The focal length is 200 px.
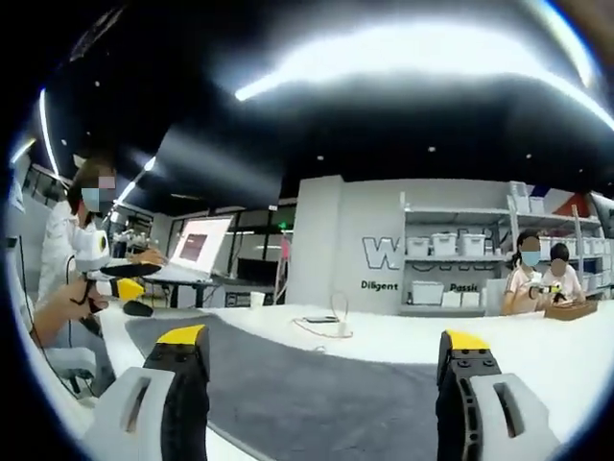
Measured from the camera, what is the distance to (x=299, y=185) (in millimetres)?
3646

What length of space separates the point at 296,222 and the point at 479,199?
2.930m

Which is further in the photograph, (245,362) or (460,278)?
(460,278)

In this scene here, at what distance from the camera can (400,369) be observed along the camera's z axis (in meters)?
0.324

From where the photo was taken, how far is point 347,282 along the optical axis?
9.434 feet

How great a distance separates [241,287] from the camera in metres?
2.466

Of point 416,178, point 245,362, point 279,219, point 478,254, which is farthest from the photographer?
point 279,219

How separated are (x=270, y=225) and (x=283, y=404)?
4231 mm

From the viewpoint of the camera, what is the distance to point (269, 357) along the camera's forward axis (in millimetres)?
361

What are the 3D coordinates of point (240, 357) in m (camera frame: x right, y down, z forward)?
(-0.154, 0.232, 0.330)

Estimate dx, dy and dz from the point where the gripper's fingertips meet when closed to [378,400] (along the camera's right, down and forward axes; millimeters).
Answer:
(76, 178, 91)

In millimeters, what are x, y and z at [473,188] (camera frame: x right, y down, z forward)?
(2377, -783, 2382)

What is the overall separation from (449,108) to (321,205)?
7.567 ft

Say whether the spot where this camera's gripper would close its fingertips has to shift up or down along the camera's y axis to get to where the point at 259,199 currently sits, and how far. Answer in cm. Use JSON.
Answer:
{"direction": "up", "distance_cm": 20.5}

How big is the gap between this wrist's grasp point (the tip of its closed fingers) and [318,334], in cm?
54.3

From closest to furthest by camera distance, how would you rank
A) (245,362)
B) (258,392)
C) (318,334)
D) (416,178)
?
(258,392) → (245,362) → (318,334) → (416,178)

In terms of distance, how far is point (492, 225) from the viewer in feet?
6.961

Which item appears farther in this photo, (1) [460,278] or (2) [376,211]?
(2) [376,211]

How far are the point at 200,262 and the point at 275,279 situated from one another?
2.671m

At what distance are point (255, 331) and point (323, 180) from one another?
298.6cm

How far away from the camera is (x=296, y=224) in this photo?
3.213 metres

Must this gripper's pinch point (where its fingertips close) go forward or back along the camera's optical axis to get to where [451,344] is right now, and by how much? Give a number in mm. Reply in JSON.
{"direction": "back", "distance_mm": 53}

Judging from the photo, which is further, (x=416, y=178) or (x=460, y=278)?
(x=416, y=178)

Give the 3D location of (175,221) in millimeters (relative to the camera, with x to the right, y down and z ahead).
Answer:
(-5034, -644, 5818)

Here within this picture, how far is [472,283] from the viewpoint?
7.034ft

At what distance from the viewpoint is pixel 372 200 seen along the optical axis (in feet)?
9.936

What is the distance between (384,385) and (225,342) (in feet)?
1.147
